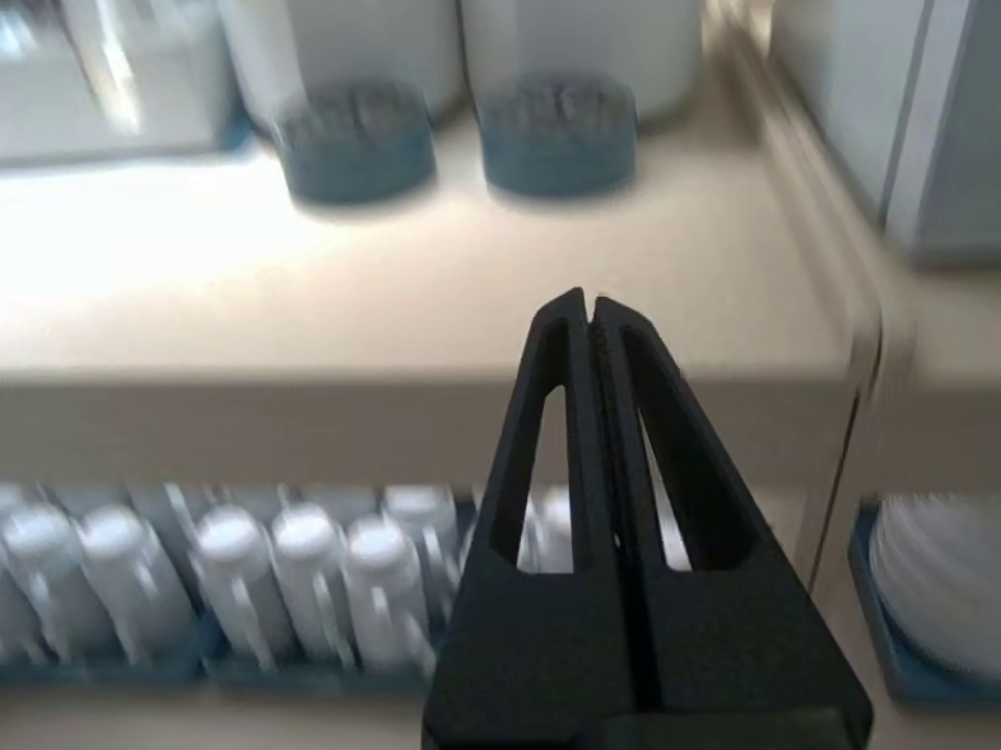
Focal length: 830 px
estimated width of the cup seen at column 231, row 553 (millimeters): 73
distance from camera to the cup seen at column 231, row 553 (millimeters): 795
